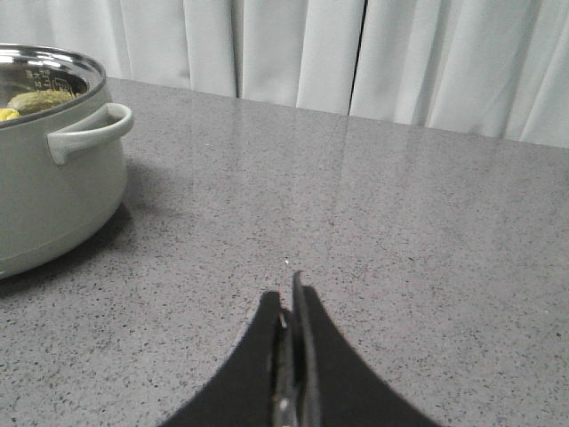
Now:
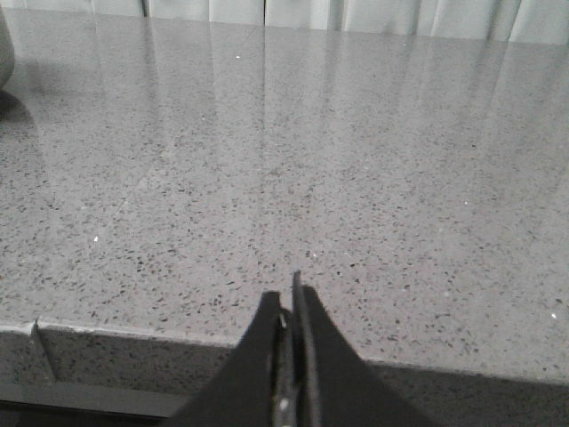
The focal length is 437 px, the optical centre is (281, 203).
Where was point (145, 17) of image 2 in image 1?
[237, 98]
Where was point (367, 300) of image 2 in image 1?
out of view
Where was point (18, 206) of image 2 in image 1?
[124, 377]
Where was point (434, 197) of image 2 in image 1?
[512, 412]
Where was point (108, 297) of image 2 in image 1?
out of view
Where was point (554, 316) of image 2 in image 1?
out of view
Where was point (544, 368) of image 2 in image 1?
out of view
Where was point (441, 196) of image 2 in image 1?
[519, 411]
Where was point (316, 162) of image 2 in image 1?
[394, 341]
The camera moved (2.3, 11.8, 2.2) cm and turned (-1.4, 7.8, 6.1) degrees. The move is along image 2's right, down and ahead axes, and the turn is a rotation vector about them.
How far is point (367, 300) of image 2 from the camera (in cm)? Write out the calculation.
Match in image 1: out of view, so can't triangulate
Depth by eye ≈ 20.4 cm
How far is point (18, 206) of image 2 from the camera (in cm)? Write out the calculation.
Match in image 1: (124, 377)
Lens distortion: small
With the camera's turn undone = (124, 377) rotated by (1.4, -7.8, -6.1) degrees = (75, 394)
Shift in y = 394 − 206 = 188 px
Pixels from centre = 394 − 203 = 191 px
Depth = (focal length × move down − pixels from centre × move ahead) ÷ shift = (437 × 11.8 − 191 × 2.2) ÷ 188 = (5156.6 − 420.2) ÷ 188 = 4736.4 ÷ 188 = 25.2 cm
